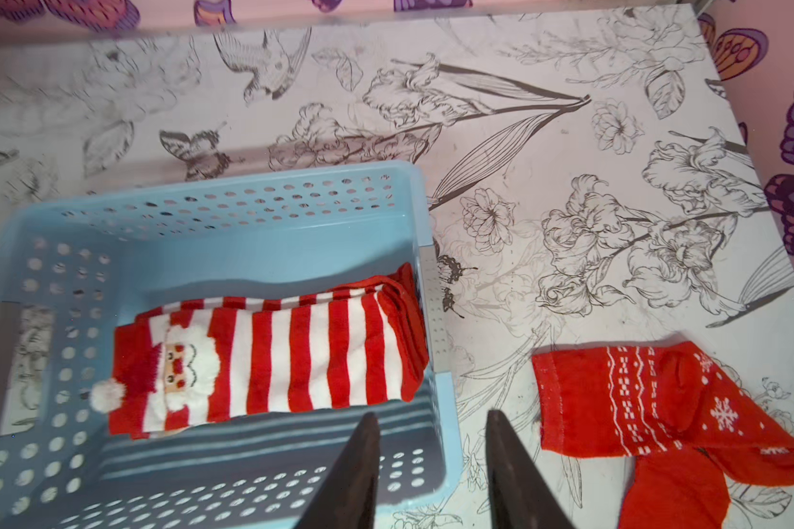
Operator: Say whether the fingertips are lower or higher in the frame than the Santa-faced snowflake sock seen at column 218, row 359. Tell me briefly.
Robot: In the frame, the fingertips appear lower than the Santa-faced snowflake sock seen at column 218, row 359.
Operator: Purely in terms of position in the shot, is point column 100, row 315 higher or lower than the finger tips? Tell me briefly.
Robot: In the shot, point column 100, row 315 appears higher than the finger tips.
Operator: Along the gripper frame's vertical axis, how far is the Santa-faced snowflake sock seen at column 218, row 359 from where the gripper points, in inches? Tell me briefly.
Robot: The gripper should go 3.6 inches down.
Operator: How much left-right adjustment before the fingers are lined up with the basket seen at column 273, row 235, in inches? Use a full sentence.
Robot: The left-right offset of the basket seen at column 273, row 235 with respect to the end effector is 6.1 inches to the left.
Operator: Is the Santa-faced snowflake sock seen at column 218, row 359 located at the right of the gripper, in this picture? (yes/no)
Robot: no
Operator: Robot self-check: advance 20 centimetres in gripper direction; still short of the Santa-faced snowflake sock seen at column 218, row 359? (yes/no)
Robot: no
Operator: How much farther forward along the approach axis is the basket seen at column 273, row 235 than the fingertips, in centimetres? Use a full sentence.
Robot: Measured along the approach axis, the fingertips are short of the basket seen at column 273, row 235 by 21.7 centimetres.
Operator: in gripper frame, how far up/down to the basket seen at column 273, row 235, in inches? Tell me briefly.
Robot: It's 1.6 inches down.
